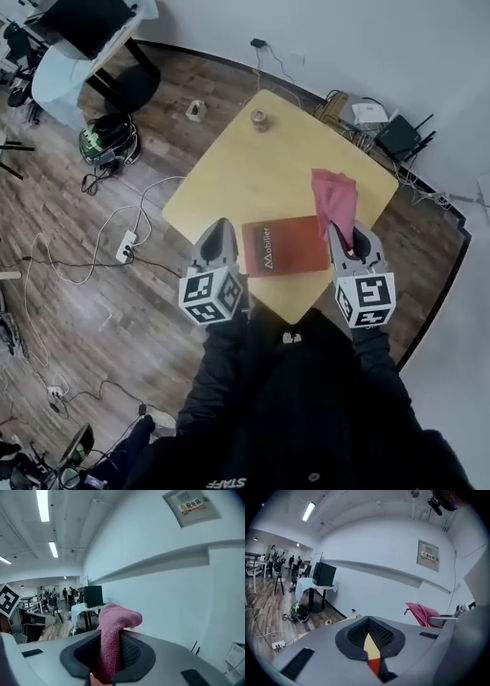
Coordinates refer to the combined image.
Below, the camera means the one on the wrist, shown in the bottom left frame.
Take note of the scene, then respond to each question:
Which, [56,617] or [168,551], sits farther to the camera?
[56,617]

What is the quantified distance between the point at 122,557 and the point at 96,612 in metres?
2.608

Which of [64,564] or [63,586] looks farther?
[63,586]

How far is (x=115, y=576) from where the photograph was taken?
5.361 feet

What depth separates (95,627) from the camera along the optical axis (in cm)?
182.3

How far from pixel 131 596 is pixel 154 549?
2.703 feet

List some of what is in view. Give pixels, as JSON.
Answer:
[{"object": "cloth", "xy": [113, 627]}]

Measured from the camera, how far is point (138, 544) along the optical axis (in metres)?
0.940

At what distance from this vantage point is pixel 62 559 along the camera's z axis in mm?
3186

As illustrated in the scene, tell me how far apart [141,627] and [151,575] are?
867 millimetres

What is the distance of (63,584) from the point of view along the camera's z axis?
3941 mm

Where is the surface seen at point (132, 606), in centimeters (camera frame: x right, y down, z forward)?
(19.3, 34.0, 127.4)

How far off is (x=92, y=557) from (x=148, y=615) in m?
2.530

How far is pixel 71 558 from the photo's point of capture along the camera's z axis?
3.542 meters

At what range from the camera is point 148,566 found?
102.9 cm

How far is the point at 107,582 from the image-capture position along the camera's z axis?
192.9cm

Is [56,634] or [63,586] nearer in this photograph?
[56,634]

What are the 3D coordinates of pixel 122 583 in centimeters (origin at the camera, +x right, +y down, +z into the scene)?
(1.1, -8.7, 146.6)
